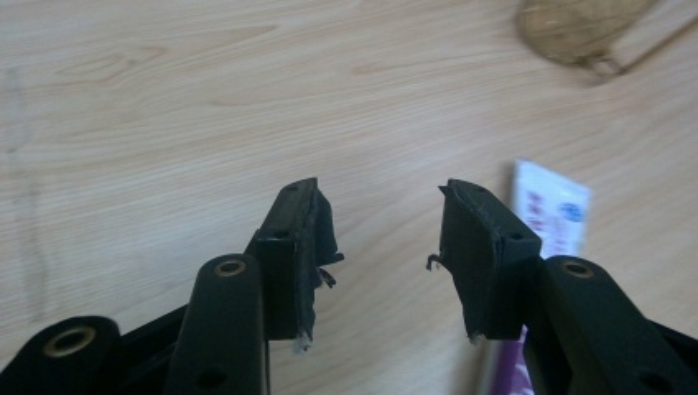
[request] If you measured from the camera, would the surface at column 642, row 272 or the surface at column 532, row 293 be closer? Use a full sentence.
[reply] Depth-wise, of the surface at column 642, row 272 and the surface at column 532, row 293, the nearer is the surface at column 532, row 293.
[request] Which is closer to the camera if you compare the surface at column 137, row 66 and the surface at column 170, row 297? Use a full sentence.
[reply] Comparing the surface at column 137, row 66 and the surface at column 170, row 297, the smaller distance from the camera belongs to the surface at column 170, row 297.
[request] If I drew a straight line from the surface at column 137, row 66 to the surface at column 532, row 293, how long would it be? Use a full sentence.
[reply] The segment joining the surface at column 137, row 66 and the surface at column 532, row 293 has a length of 24.0cm.
[request] Could you estimate how far the surface at column 297, row 173 is from the camera? Use a full sentence.
[reply] The surface at column 297, row 173 appears at a camera distance of 19.8cm.
[request] Roughly how far is the surface at column 216, row 74 from the surface at column 297, row 173 in the actual scene? Use a full sentence.
[reply] The distance from the surface at column 216, row 74 to the surface at column 297, row 173 is 8.5cm.
